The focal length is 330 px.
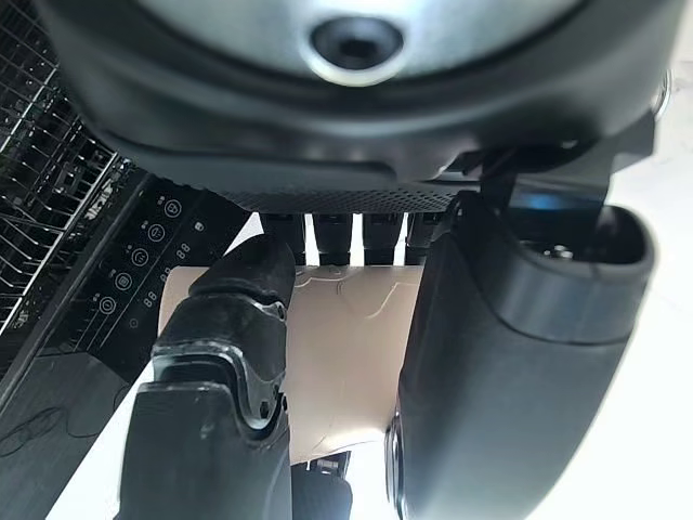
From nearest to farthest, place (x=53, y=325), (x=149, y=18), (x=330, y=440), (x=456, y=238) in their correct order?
(x=149, y=18), (x=456, y=238), (x=330, y=440), (x=53, y=325)

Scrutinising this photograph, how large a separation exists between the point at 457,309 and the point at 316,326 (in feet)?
0.182

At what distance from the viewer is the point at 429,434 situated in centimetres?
7.7

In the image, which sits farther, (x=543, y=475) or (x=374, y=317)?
(x=374, y=317)

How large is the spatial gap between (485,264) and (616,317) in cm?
2.2

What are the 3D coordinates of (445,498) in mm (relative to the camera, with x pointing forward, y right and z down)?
(79, 20, 54)

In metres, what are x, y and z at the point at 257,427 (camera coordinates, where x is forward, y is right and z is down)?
(0.073, -0.023, 0.034)

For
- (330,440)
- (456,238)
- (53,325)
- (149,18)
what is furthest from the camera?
(53,325)

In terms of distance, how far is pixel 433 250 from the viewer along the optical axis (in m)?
0.072

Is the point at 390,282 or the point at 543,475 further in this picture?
the point at 390,282

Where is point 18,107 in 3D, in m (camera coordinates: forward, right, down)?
(0.357, -0.382, -0.183)

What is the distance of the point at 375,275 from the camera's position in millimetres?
123

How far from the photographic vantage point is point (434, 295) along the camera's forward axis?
0.071m

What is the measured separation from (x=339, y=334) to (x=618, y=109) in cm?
8.6

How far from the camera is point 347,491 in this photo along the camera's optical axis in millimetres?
116

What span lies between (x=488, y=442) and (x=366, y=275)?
68 millimetres

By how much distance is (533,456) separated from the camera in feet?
0.229

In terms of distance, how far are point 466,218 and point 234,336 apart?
0.056 meters

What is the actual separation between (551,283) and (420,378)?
0.040 metres

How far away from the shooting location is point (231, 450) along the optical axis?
2.53 inches

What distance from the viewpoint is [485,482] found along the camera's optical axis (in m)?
0.074

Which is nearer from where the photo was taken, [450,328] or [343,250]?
[450,328]

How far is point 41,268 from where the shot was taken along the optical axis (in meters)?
0.346
